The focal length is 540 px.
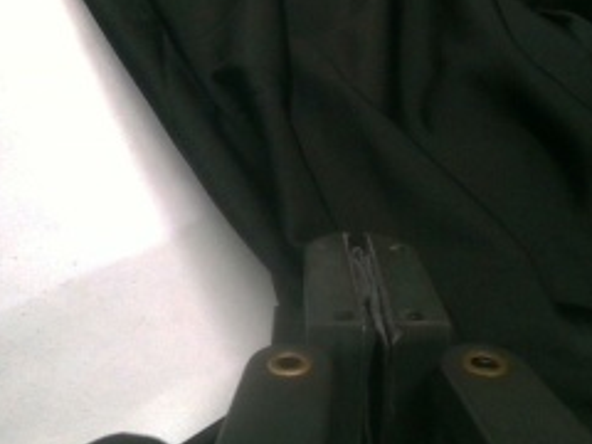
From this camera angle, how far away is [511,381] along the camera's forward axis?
6.7 cm

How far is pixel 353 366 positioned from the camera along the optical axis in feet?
0.259

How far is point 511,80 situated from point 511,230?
0.186 ft

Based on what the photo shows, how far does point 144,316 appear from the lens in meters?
0.126

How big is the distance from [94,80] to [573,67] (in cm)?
17.3

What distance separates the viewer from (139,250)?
13.2 centimetres

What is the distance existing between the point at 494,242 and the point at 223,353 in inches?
3.40

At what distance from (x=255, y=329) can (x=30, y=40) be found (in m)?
0.099

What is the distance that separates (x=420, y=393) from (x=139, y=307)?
0.075 metres

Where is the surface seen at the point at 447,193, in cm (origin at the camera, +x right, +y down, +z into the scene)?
(4.5, -0.8, 15.8)

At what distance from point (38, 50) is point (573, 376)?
0.582 ft

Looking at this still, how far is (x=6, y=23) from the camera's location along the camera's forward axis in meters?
0.148

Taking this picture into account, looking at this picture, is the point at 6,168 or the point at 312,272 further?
the point at 6,168

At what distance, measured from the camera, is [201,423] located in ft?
0.393

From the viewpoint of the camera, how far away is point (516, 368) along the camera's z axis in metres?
0.069

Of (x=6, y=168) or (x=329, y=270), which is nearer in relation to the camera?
(x=329, y=270)

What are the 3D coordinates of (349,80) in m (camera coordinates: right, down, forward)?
(0.017, -0.045, 0.171)

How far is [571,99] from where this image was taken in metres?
0.191

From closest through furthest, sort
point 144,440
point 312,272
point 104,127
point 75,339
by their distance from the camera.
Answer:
point 144,440
point 312,272
point 75,339
point 104,127

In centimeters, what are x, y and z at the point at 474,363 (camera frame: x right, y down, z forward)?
(2.5, 1.9, 7.2)

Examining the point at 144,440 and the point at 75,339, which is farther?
the point at 75,339

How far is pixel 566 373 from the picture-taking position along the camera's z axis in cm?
15.3

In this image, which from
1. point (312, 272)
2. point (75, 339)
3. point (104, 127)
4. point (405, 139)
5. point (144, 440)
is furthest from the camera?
point (405, 139)
